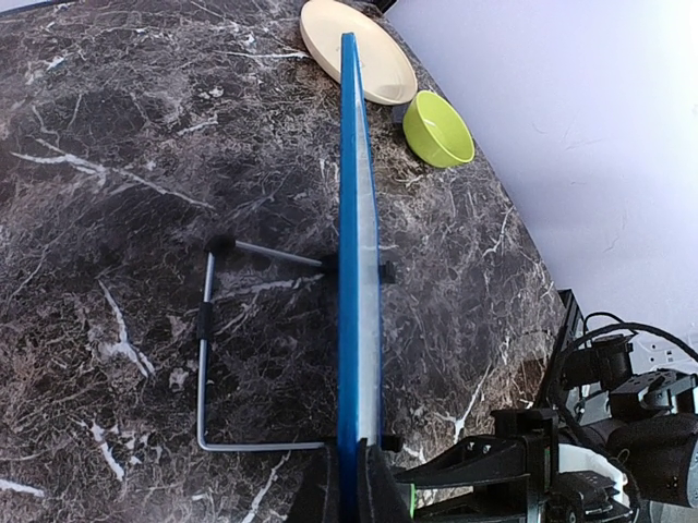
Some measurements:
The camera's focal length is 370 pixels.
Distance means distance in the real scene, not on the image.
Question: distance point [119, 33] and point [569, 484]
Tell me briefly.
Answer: Around 19.0 in, point to point.

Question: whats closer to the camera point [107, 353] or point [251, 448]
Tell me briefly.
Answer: Looks like point [107, 353].

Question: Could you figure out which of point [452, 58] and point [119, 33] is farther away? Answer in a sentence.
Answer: The farther one is point [452, 58].

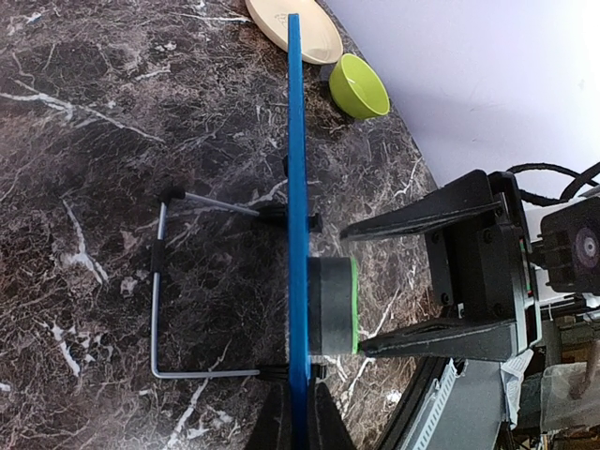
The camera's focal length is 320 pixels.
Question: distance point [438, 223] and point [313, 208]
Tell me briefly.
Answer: Around 8.7 in, point to point.

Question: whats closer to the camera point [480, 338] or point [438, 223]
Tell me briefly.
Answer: Looks like point [480, 338].

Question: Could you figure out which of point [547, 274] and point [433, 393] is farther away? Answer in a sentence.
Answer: The farther one is point [433, 393].

